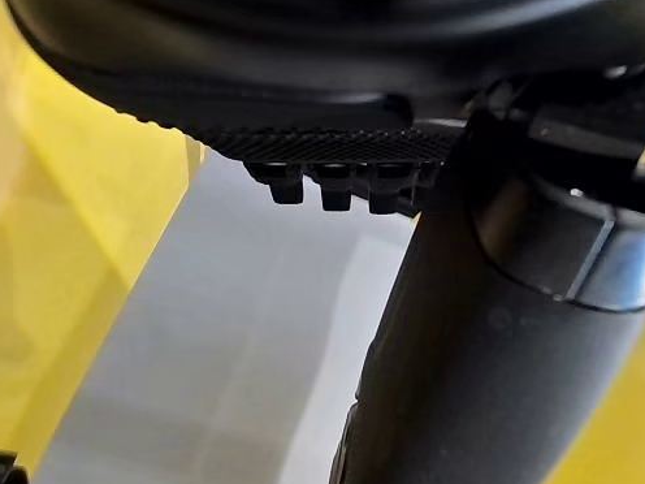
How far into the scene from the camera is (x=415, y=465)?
3.10 inches

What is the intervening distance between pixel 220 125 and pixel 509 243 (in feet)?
0.163

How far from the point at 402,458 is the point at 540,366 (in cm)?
3.5

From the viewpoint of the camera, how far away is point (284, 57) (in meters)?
0.052

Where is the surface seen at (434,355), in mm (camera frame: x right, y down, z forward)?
(20, 21, 70)

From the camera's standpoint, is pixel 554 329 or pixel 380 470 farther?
pixel 380 470

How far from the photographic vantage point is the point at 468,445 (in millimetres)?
74

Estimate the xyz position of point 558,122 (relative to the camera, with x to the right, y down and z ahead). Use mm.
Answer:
(33, -17, 52)

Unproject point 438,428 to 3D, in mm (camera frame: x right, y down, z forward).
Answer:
(22, 36, 74)

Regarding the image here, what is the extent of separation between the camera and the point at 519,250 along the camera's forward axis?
0.056 meters

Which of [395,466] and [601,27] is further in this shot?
[395,466]

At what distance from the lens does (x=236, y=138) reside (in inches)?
3.15

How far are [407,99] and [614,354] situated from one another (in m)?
0.051

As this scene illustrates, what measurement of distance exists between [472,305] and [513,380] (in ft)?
0.052

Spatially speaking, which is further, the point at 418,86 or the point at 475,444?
the point at 475,444

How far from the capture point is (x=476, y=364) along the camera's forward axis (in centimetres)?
6.6

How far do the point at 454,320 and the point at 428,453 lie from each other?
0.031 m

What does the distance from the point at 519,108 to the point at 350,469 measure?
85 mm

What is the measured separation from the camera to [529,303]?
2.29 inches

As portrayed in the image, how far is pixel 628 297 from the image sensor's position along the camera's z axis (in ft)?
0.176

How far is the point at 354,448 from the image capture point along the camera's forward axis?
0.303ft
